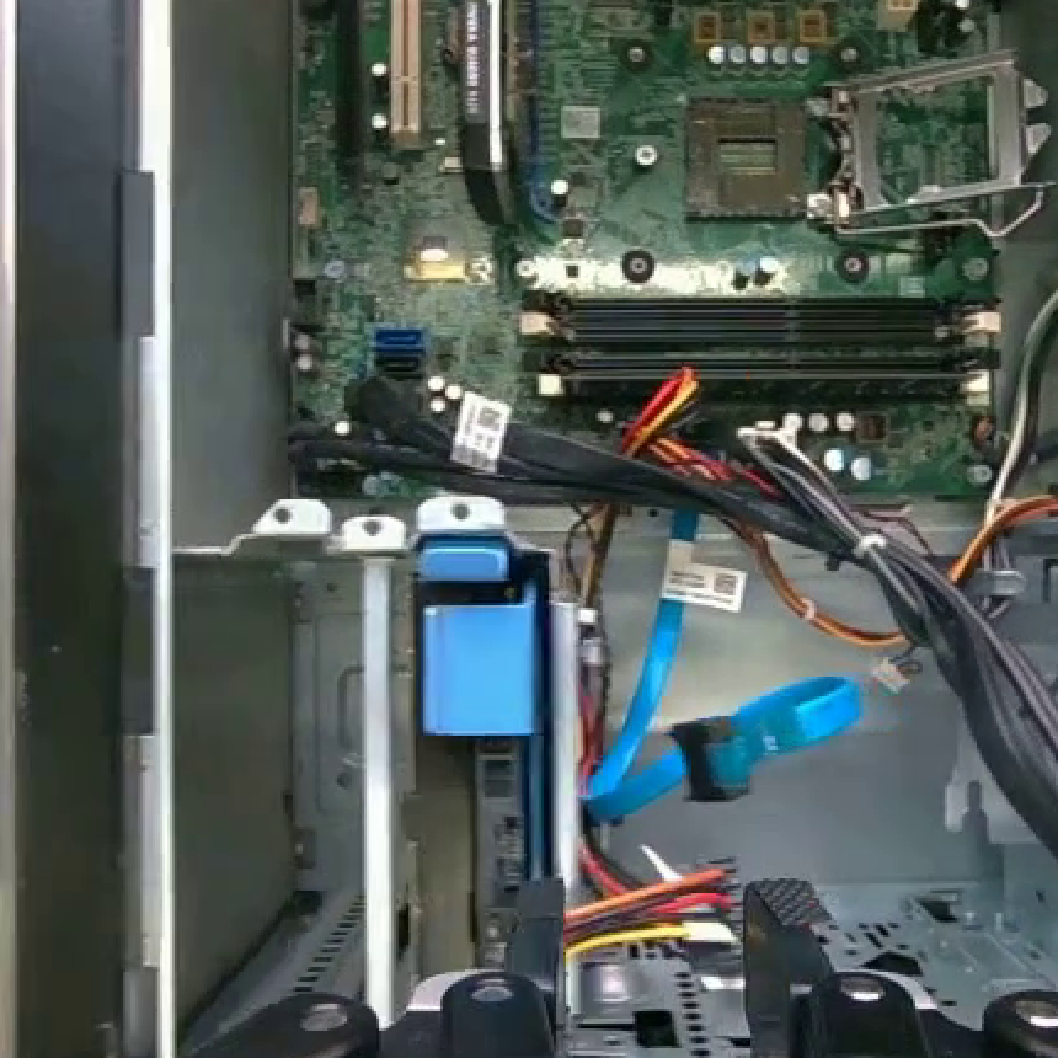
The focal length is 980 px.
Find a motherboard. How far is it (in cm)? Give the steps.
Pixel: (594, 171)
Edge pixels: (294, 217), (993, 224)
Size in the image = √((993 − 294)² + (224 − 217)²) = 699 px
Real size ≈ 23.7 cm
Distance from the camera = focal length × real size / size in the image = 980 × 23.7 / 699 = 33.2 cm
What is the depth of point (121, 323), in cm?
18.4
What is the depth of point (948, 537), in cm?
34.8
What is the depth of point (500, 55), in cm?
27.3
